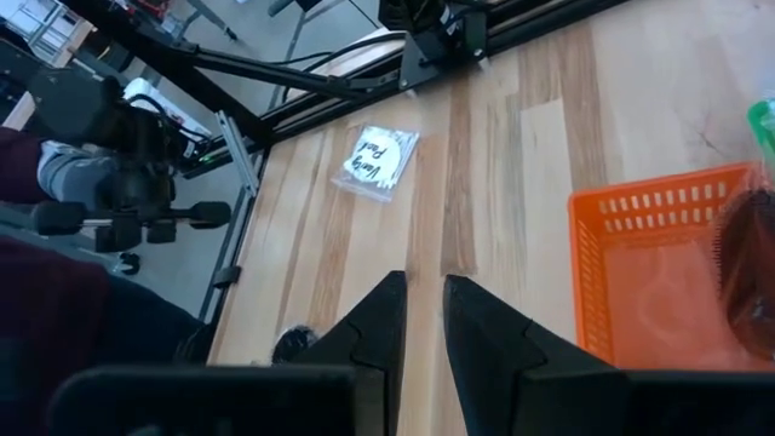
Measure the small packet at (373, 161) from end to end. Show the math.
Physical span ≈ 9.2 cm
Endpoints: (359, 194), (388, 130)
Span in pixels = √((388 - 359)² + (194 - 130)²) = 70 px
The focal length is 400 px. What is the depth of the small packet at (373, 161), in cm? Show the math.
Distance from the camera = focal length · physical span / span in pixels = 400 · 9.2 / 70 = 52.6 cm
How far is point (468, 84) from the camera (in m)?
0.498
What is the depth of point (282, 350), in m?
0.467
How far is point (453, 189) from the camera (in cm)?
43.8
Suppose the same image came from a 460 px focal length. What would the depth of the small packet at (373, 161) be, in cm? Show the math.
Distance from the camera = focal length · physical span / span in pixels = 460 · 9.2 / 70 = 60.5 cm
